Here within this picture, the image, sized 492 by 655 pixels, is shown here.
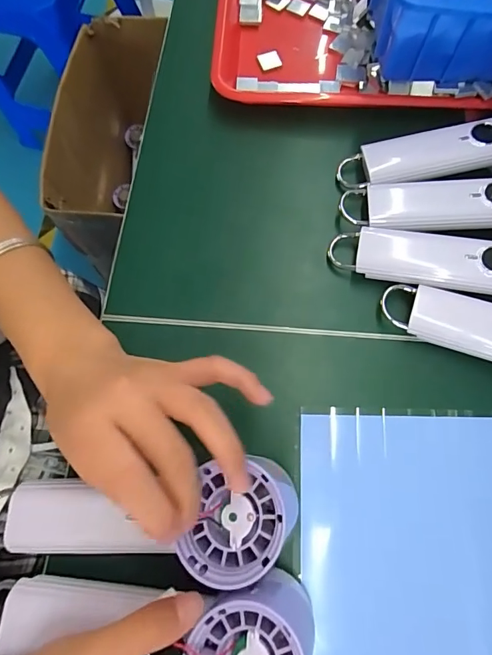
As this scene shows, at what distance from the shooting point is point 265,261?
35.4 cm

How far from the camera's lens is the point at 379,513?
1.455ft

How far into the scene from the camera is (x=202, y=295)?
34.7 centimetres

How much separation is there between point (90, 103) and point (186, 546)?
0.870m

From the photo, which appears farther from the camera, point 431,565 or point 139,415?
point 431,565

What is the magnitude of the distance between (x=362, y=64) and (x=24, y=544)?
18.25 inches

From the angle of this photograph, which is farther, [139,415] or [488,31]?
[488,31]

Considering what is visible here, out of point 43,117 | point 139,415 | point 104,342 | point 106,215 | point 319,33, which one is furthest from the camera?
point 43,117

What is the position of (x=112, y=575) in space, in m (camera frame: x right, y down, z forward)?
(-0.078, 0.147, 0.286)

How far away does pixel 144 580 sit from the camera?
0.919 ft

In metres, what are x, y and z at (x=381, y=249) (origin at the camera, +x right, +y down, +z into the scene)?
(0.106, -0.062, 0.318)

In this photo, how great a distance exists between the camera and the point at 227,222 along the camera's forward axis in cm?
37.2

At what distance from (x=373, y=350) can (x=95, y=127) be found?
31.48 inches

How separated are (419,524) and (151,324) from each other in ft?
1.061

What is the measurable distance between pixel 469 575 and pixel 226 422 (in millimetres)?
326

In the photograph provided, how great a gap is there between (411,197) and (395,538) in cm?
32.8

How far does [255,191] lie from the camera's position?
380 millimetres

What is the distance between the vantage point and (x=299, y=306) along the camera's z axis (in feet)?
1.115

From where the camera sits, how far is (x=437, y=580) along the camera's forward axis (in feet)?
1.350

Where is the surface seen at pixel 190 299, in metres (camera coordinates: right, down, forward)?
(-0.042, -0.025, 0.347)

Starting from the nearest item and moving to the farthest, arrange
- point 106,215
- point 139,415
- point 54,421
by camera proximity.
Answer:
point 139,415 < point 54,421 < point 106,215

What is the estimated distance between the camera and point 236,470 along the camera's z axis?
0.235 m
